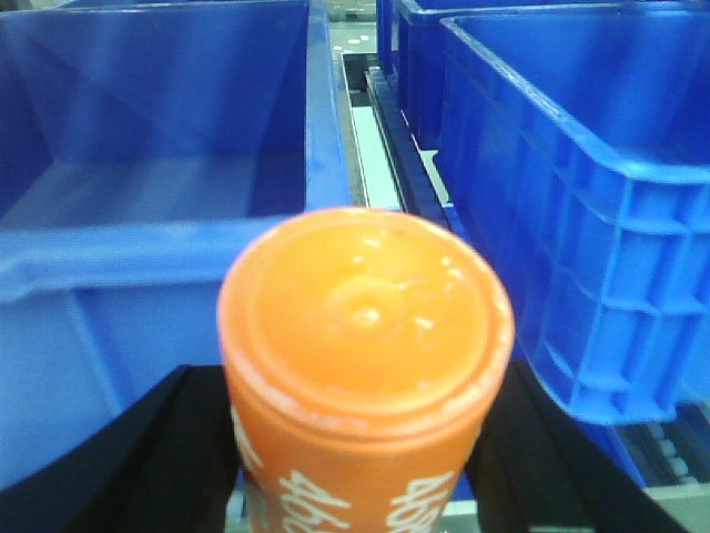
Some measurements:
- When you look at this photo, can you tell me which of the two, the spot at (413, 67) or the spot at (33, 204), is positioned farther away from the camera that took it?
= spot at (413, 67)
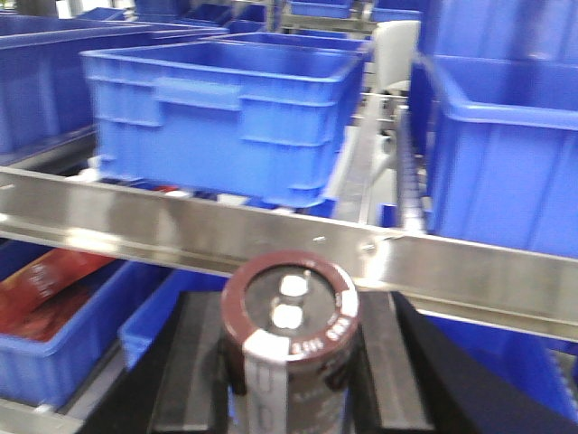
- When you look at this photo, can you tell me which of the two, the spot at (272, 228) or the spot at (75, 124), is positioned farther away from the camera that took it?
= spot at (75, 124)
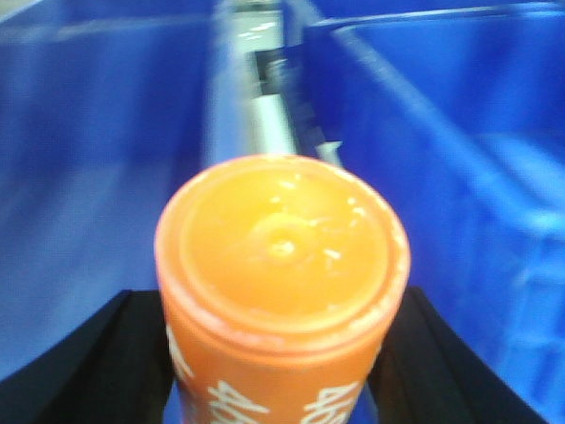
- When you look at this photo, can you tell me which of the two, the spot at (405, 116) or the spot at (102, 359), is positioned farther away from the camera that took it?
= spot at (405, 116)
